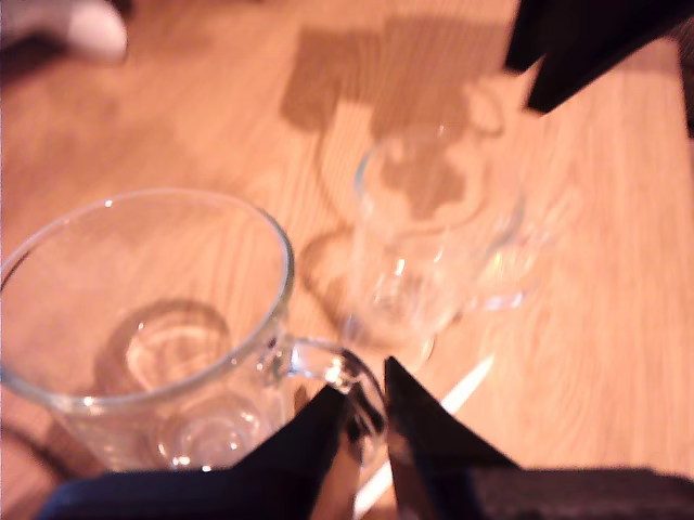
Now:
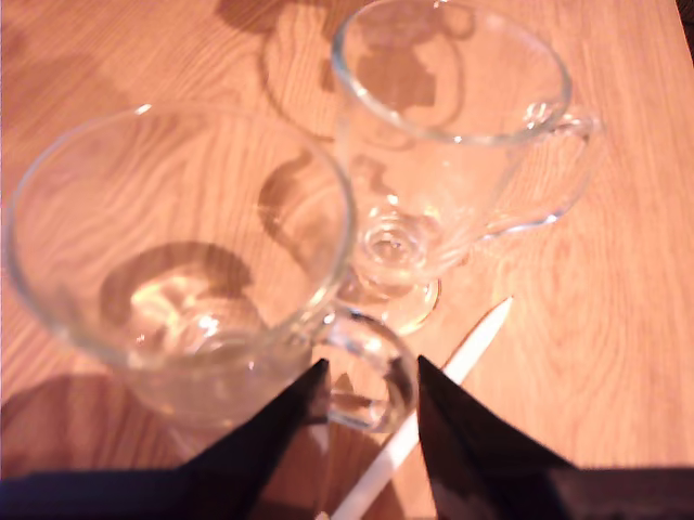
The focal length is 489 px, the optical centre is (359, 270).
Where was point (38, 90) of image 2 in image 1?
[126, 154]
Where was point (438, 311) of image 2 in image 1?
[432, 361]
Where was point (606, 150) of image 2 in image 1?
[595, 229]
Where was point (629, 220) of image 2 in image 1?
[607, 294]
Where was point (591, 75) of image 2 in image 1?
[591, 158]
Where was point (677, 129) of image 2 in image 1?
[664, 212]
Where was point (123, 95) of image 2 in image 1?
[192, 162]
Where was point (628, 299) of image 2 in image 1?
[596, 364]
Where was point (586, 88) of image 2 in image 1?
[584, 171]
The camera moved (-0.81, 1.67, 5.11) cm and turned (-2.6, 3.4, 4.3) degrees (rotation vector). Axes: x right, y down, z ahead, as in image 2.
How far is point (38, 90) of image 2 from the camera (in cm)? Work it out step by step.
Match in image 1: (126, 154)
Lens distortion: small
Corrected for the turn = (126, 154) rotated by (2.6, -3.4, -4.3) degrees = (77, 146)
Parallax in y = 146 - 90 = 56 px
Pixels from centre = 146 - 270 = -124 px
Depth = (focal length * move down - pixels from centre * move ahead) / parallax = (489 * 1.67 - (-124) * 5.11) / 56 = (816.63 - (-633.64)) / 56 = 1450.27 / 56 = 25.9 cm
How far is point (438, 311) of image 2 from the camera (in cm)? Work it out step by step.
Match in image 1: (432, 361)
Lens distortion: small
Corrected for the turn = (432, 361) rotated by (2.6, -3.4, -4.3) degrees = (408, 333)
Parallax in x = 408 - 438 = -30 px
Pixels from centre = 408 - 359 = 49 px
Depth = (focal length * move right - pixels from centre * move ahead) / parallax = (489 * (-0.81) - 49 * 5.11) / (-30) = (-396.09 - 250.39) / (-30) = -646.48 / (-30) = 21.5 cm
